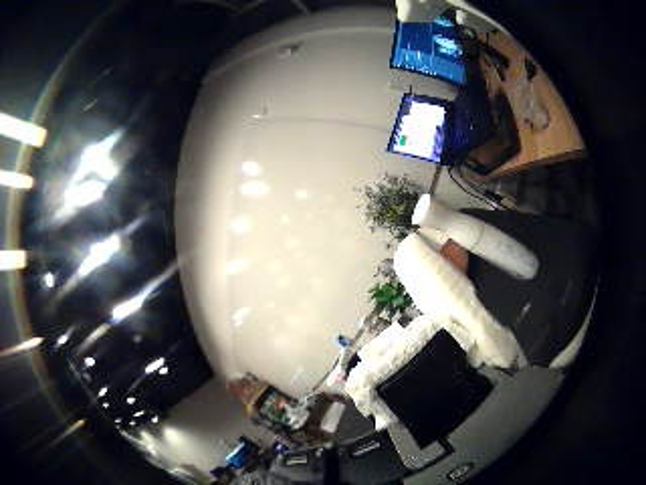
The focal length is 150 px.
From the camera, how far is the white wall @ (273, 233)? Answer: Approx. 101.5 centimetres.
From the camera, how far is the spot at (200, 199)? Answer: Approx. 142.0 centimetres.
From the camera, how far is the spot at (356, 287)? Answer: Approx. 84.0 centimetres.
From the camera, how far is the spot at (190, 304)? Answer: Approx. 241.0 centimetres.
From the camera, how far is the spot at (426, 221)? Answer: Approx. 19.9 centimetres.
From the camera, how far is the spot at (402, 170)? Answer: Approx. 62.6 centimetres.
